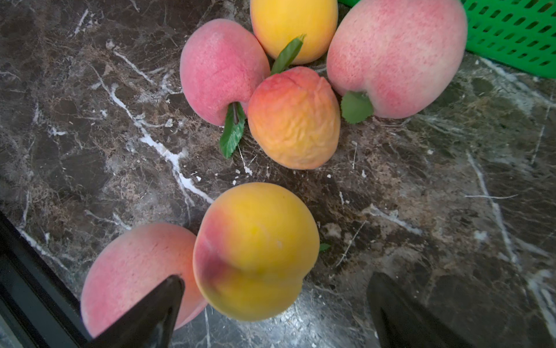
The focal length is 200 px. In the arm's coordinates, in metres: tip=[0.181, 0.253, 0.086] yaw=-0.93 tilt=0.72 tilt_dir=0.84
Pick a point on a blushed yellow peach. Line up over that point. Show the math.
Blushed yellow peach: pixel (255, 249)
Where the gripper would land: (280, 278)
Error right in the image ≈ -0.011 m
Error up in the image ≈ 0.014 m
Image right, in the arm's axes = (cos(yaw), sin(yaw)) = (cos(-0.93), sin(-0.93)) = (0.598, -0.802)
Image up, in the arm's axes = (-sin(yaw), cos(yaw)) = (0.802, 0.598)
Move = error right × image right + error up × image up = -0.011 × (0.598, -0.802) + 0.014 × (0.802, 0.598) = (0.005, 0.017) m
Goal = tip + move = (0.181, 0.253) + (0.005, 0.017) = (0.186, 0.270) m
Distance to move = √(0.005² + 0.017²) = 0.018 m
Lined up already (within 0.02 m)? 0.018 < 0.02, so yes
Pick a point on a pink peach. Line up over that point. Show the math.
Pink peach: pixel (135, 271)
Where the gripper would land: (280, 278)
Error right in the image ≈ -0.086 m
Error up in the image ≈ 0.000 m
Image right, in the arm's axes = (cos(yaw), sin(yaw)) = (cos(-0.93), sin(-0.93)) = (0.598, -0.802)
Image up, in the arm's axes = (-sin(yaw), cos(yaw)) = (0.802, 0.598)
Move = error right × image right + error up × image up = -0.086 × (0.598, -0.802) + 0.000 × (0.802, 0.598) = (-0.051, 0.069) m
Goal = tip + move = (0.181, 0.253) + (-0.051, 0.069) = (0.130, 0.322) m
Distance to move = √((-0.051)² + 0.069²) = 0.086 m
Lined up already (within 0.02 m)? 0.086 ≥ 0.02, so no
